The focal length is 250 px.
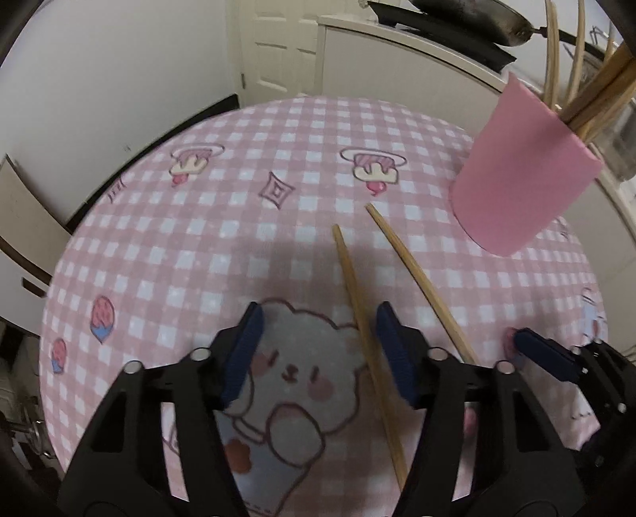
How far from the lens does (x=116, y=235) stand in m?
0.14

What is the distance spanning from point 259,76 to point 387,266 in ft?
4.68

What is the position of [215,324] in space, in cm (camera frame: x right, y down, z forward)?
(-5.5, 4.1, 11.5)

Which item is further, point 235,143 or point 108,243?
point 235,143

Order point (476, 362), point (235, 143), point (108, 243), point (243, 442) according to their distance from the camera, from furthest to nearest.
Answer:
point (235, 143)
point (108, 243)
point (476, 362)
point (243, 442)

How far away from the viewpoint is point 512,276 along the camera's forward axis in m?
0.14

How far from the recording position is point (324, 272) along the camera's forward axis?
0.440ft

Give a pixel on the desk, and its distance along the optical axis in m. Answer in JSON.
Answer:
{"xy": [199, 223], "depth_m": 0.145}

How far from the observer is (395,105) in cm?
23.6

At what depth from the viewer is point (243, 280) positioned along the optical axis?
128 millimetres

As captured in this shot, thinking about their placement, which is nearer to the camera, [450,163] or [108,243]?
[108,243]

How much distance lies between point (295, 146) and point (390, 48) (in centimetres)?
29.1

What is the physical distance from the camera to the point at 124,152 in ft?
3.11

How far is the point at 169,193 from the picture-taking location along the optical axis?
15.6cm

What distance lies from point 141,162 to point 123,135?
4.019 feet

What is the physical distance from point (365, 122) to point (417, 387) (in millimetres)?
218

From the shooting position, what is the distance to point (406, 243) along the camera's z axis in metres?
0.15

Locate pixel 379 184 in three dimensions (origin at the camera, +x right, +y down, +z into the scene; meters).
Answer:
(0.042, -0.043, 0.169)
